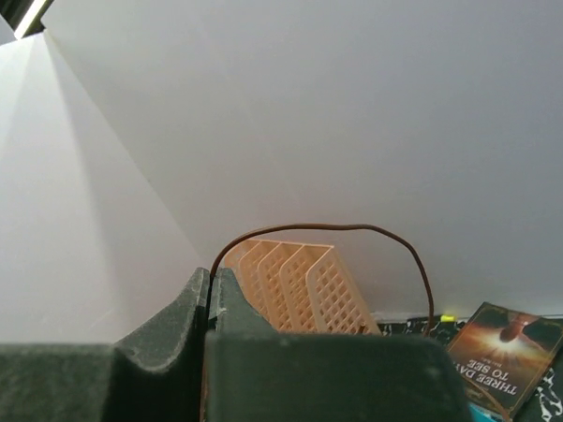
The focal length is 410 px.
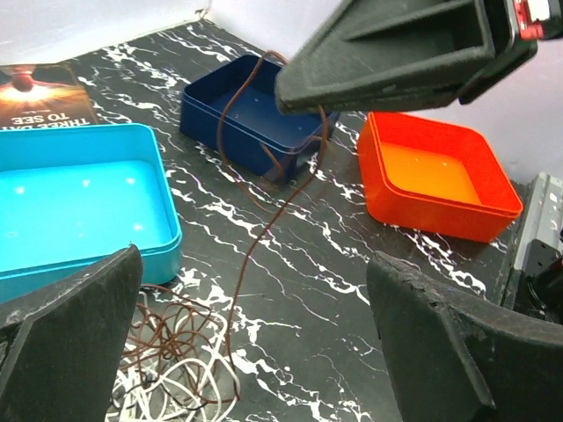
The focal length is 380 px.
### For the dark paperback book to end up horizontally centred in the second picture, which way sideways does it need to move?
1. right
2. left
1

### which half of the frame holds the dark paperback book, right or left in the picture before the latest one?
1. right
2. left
1

